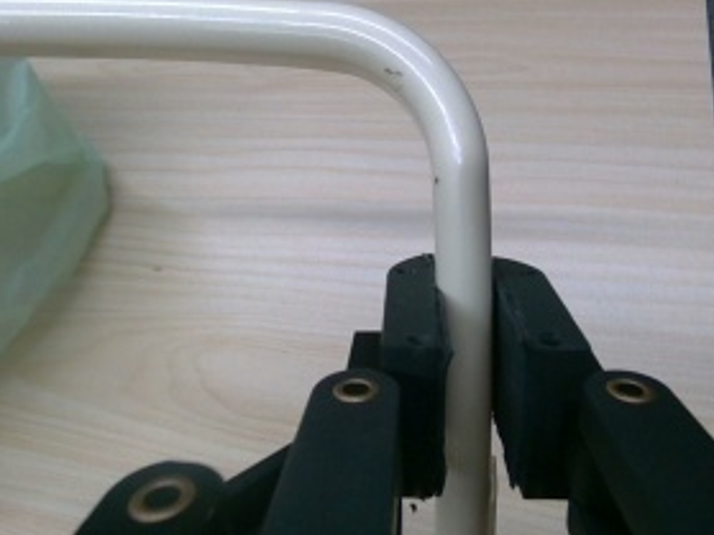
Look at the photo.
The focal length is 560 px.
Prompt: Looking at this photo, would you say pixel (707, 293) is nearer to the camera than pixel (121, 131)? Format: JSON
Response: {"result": true}

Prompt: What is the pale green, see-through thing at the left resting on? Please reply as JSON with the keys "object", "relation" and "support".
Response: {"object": "pale green see-through thing", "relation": "on", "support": "light wood-grain surface"}

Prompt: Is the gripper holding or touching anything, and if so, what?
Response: A bent, off-white tube

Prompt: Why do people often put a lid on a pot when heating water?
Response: A lid keeps heat and steam in, so the water boils sooner.

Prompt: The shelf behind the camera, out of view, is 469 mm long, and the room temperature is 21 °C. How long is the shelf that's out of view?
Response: The shelf is 469 mm long.

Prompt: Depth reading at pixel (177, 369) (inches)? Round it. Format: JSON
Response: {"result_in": 10}

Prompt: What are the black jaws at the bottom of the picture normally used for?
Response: Gripping and holding objects

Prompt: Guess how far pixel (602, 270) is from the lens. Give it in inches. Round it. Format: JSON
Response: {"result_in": 9}

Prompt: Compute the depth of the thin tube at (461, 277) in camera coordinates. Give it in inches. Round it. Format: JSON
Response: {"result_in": 4}

